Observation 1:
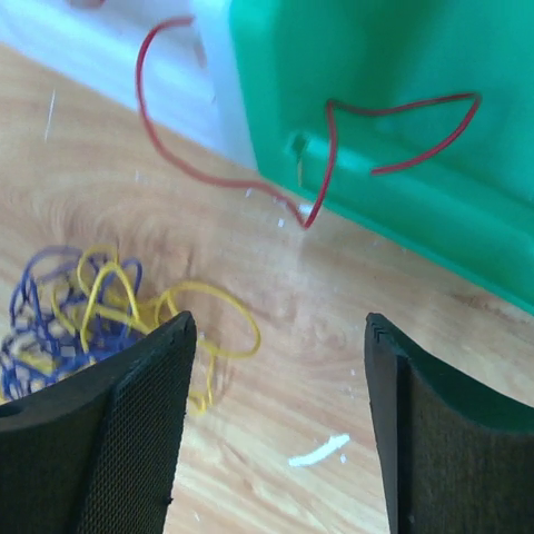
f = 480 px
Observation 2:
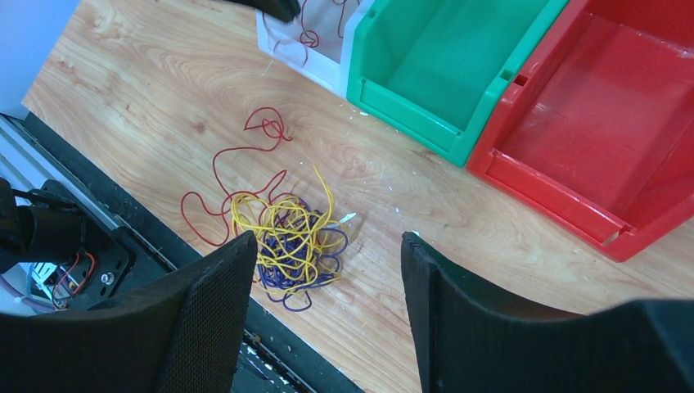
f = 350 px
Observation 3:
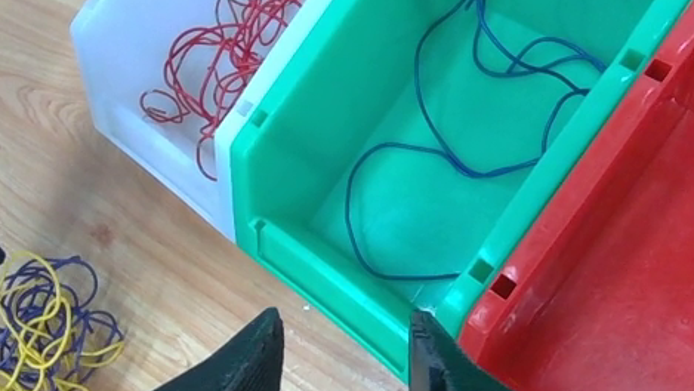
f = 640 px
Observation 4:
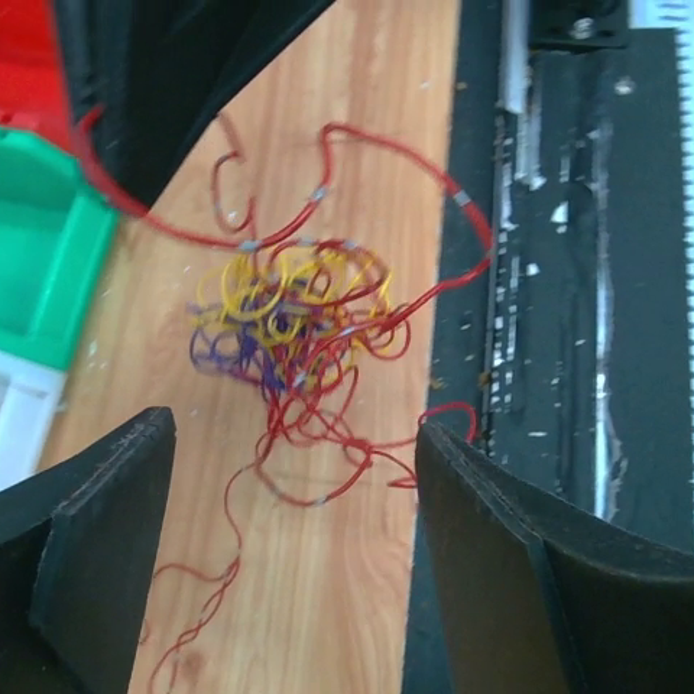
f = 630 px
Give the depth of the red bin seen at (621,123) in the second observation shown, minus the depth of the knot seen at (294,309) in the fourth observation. -116 mm
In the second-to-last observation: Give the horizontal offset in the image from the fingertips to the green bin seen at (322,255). Left by 17 mm
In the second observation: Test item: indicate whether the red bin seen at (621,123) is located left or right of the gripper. Right
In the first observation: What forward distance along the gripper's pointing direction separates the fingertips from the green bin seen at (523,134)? Approximately 49 mm
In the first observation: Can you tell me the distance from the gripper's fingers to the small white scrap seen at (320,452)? Approximately 90 mm
